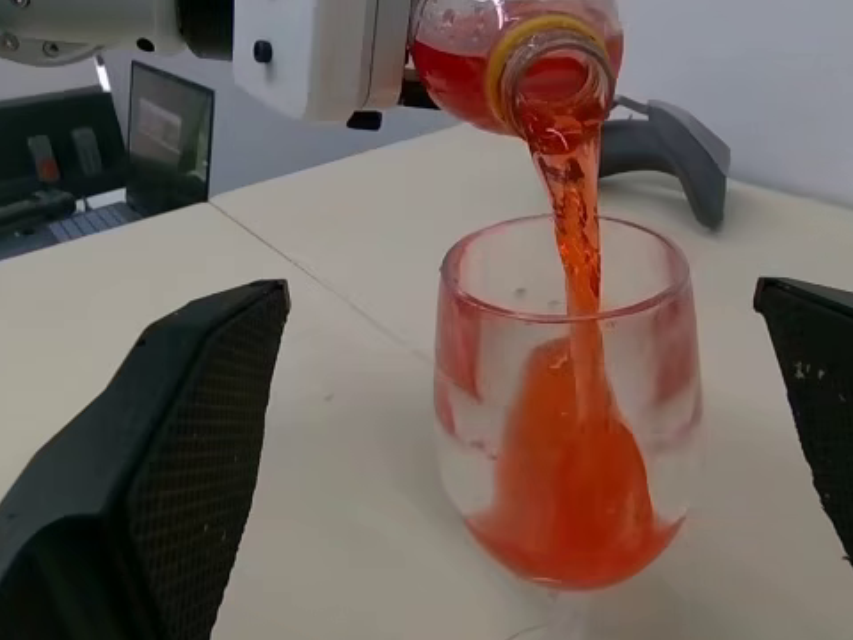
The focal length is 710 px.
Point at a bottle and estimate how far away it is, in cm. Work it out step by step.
Pixel: (516, 43)
Edges: (410, 50), (620, 55)
Apparent size = sqrt((620 - 410)**2 + (55 - 50)**2) = 210 px
Actual size ~ 5.7 cm
Distance = focal length * actual size / apparent size = 710 * 5.7 / 210 = 19.3 cm
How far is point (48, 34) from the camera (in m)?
0.222
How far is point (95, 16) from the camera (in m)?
0.219
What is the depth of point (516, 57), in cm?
17.7
